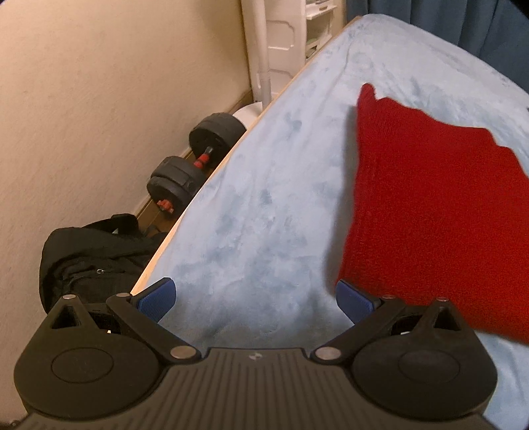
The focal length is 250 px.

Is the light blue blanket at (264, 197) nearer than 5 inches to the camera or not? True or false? false
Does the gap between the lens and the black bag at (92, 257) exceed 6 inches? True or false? true
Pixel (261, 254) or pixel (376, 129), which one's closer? Pixel (261, 254) is nearer.
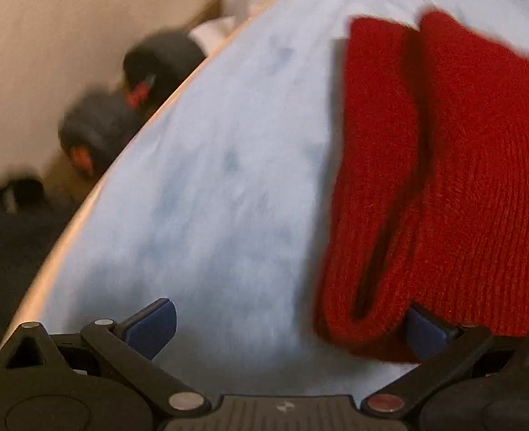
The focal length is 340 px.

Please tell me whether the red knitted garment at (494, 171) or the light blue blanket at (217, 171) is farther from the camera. The light blue blanket, it's more distant.
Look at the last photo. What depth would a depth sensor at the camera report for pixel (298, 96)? Roughly 9.9 inches from the viewpoint.
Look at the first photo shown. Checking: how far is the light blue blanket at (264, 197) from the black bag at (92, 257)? Best guess: 12.2 inches.
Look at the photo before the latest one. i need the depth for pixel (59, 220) About 18.1 inches.
